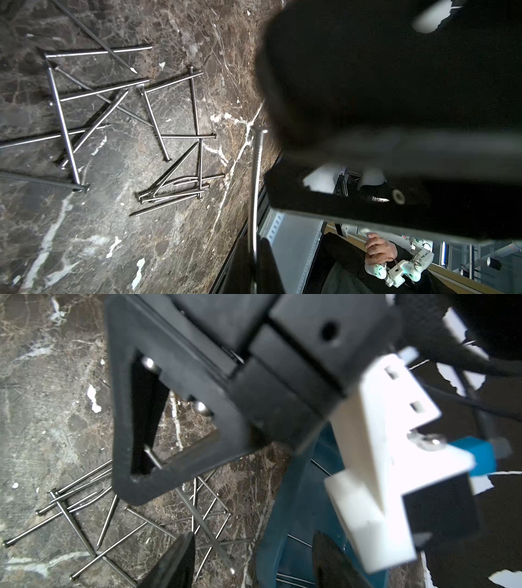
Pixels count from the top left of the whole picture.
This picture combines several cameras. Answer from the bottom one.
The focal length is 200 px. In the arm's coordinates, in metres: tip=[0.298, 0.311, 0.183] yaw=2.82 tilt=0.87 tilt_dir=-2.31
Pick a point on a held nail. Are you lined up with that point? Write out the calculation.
Held nail: at (212, 537)
Where the gripper would land if it went straight down: (191, 513)
Offset right in the picture ≈ 0.026 m
Offset up in the picture ≈ -0.025 m
Picture right, in the arm's axes = (cos(yaw), sin(yaw)) = (cos(2.82), sin(2.82)) = (-0.949, 0.316)
Picture up, in the arm's axes = (-sin(yaw), cos(yaw)) = (-0.316, -0.949)
Move = offset right × picture right + offset up × picture up = 0.026 × (-0.949, 0.316) + (-0.025) × (-0.316, -0.949) = (-0.017, 0.032) m
Target = tip + move = (0.298, 0.311) + (-0.017, 0.032) = (0.281, 0.343) m
Distance to move = √((-0.017)² + 0.032²) = 0.036 m
Lined up (within 0.02 m)? 0.036 ≥ 0.02, so no
